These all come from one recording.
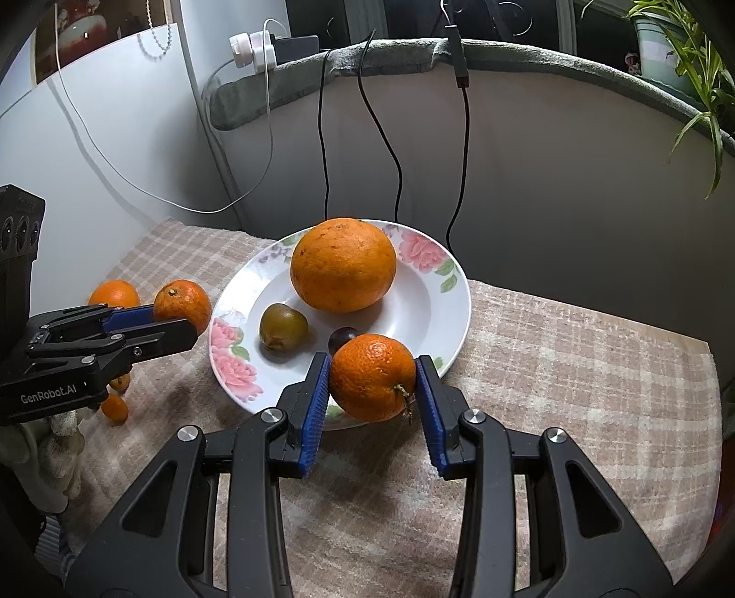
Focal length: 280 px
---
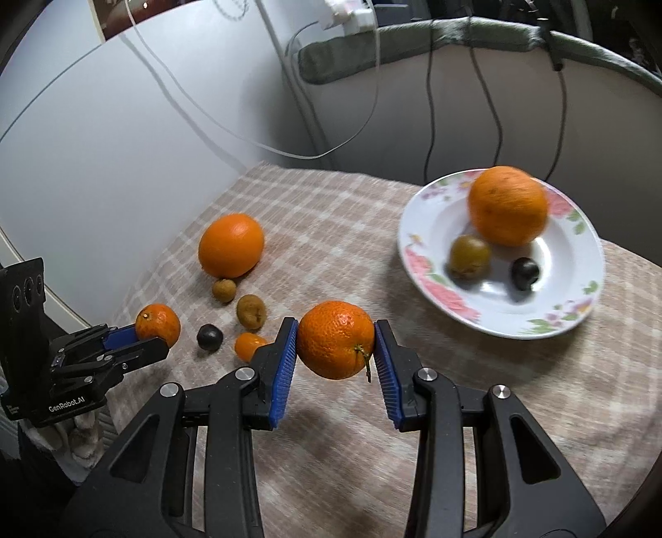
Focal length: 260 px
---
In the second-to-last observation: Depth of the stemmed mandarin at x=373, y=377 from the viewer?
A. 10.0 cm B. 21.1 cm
A. 10.0 cm
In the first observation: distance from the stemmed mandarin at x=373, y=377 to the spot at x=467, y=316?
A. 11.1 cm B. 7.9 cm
B. 7.9 cm
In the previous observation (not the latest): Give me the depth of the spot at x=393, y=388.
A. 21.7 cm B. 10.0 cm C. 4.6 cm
B. 10.0 cm
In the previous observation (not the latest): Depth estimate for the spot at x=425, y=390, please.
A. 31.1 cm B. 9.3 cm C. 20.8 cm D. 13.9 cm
B. 9.3 cm
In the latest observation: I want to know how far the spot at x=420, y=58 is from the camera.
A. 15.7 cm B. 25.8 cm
B. 25.8 cm
